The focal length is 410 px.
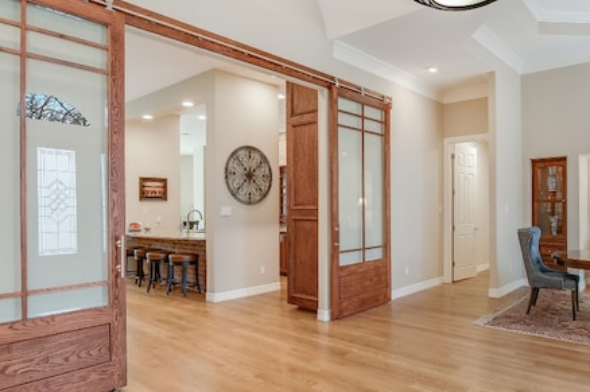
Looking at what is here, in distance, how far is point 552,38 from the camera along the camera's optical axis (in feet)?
18.9

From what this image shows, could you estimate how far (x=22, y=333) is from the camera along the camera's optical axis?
2.60m

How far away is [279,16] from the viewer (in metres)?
4.25

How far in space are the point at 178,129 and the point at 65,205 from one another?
6232 millimetres

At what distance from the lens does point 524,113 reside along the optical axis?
22.4 ft

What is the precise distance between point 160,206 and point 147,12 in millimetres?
6182

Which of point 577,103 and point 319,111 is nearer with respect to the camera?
point 319,111

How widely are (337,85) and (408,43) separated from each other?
1.01m

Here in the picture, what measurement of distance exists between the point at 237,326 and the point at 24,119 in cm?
297

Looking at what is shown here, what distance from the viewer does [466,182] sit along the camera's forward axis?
25.3 feet

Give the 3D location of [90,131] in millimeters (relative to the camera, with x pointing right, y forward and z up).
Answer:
(-1366, 2940, 435)

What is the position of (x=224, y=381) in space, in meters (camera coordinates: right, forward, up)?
(-0.53, 3.18, -1.42)

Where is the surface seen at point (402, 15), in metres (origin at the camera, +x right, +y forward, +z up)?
(1.10, 4.18, 1.83)

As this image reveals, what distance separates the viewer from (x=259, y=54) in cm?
399

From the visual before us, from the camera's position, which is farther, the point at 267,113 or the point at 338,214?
the point at 267,113

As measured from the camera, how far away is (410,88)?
249 inches

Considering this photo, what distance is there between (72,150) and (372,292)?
3.90 m

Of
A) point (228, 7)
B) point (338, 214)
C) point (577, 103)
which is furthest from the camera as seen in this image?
point (577, 103)

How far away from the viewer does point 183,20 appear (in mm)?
3457

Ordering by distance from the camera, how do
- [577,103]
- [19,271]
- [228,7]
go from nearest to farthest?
[19,271] → [228,7] → [577,103]

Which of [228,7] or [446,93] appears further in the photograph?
[446,93]

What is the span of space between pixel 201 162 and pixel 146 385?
467 inches

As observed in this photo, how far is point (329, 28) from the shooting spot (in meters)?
4.75
